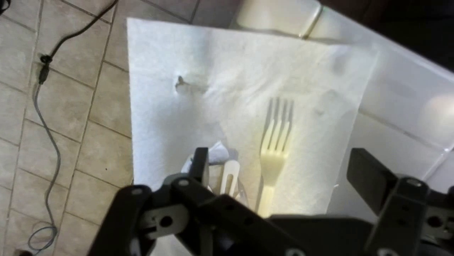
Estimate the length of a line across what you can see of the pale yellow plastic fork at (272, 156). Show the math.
Physical size: about 2.3 cm
Opposite edges: (260, 155), (286, 158)
Size in pixels = sqrt((286 - 260)^2 + (158 - 155)^2) = 26 px
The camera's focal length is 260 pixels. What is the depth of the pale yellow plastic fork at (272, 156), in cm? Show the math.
Distance = focal length * physical size / size in pixels = 260 * 2.3 / 26 = 23.0 cm
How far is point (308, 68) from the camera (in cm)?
19.7
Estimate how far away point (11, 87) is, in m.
1.285
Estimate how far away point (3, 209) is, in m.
1.602
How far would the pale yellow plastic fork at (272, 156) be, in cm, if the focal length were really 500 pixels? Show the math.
Distance = focal length * physical size / size in pixels = 500 * 2.3 / 26 = 44.2 cm
